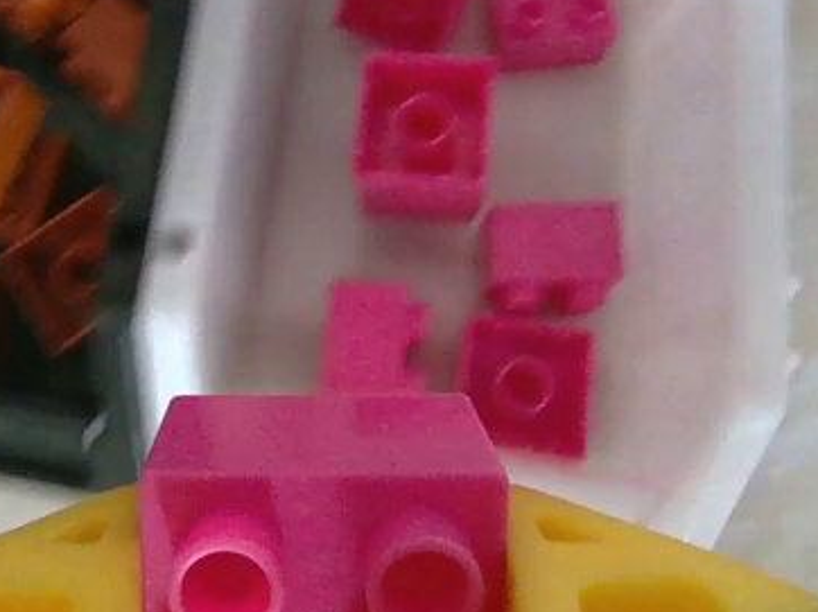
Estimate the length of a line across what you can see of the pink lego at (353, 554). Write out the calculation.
Actual span ≈ 3.1 cm
Edges: (143, 554), (507, 554)
Span in pixels = 507 - 143 = 364 px
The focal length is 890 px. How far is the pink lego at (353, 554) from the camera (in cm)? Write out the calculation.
Depth = focal length × actual span / span in pixels = 890 × 3.1 / 364 = 7.6 cm
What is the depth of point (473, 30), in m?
0.262
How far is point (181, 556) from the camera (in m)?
0.073
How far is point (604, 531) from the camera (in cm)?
7.9
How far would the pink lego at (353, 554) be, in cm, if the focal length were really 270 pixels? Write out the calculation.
Depth = focal length × actual span / span in pixels = 270 × 3.1 / 364 = 2.3 cm
